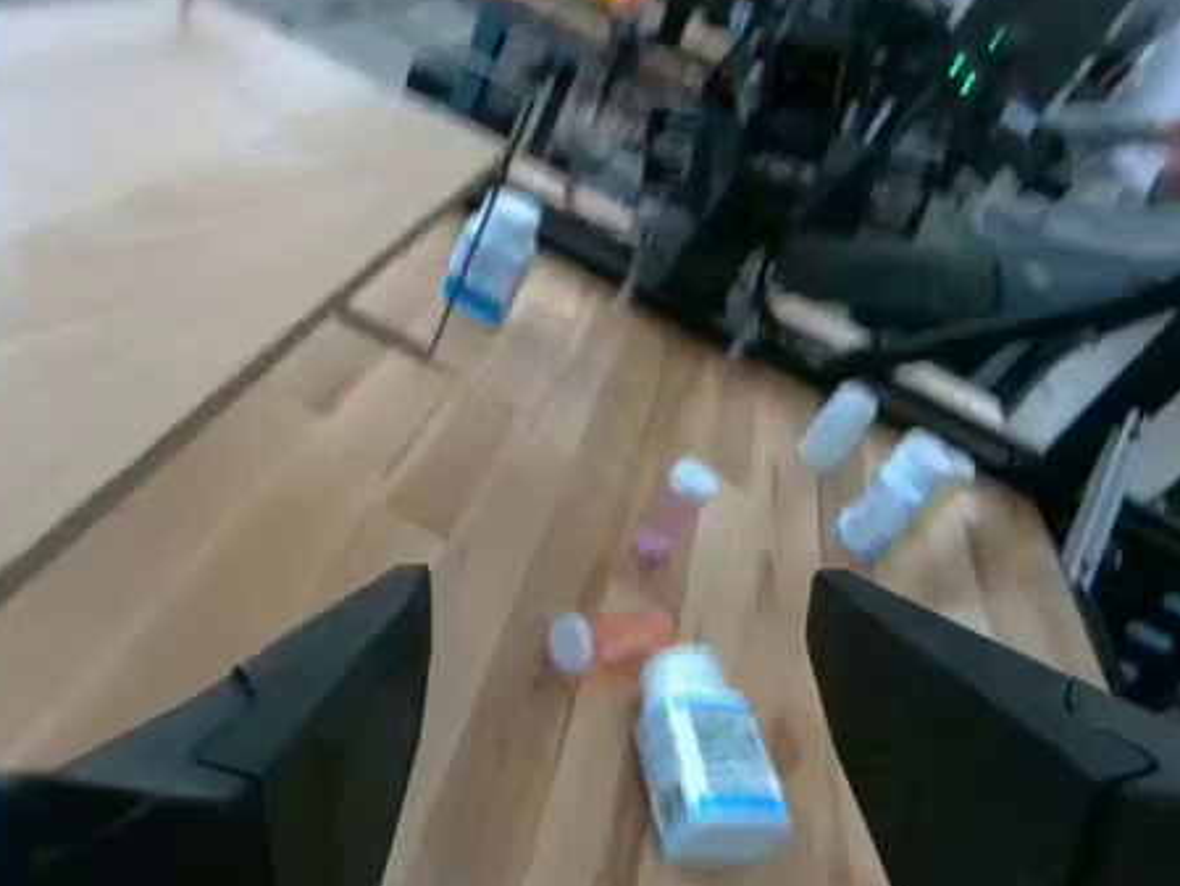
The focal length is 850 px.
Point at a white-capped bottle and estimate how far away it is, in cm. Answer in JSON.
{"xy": [708, 771], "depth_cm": 34.5}
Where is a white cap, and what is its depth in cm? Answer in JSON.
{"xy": [568, 629], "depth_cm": 40.2}
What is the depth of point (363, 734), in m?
0.077
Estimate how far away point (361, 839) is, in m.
0.078
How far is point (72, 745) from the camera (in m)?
0.289
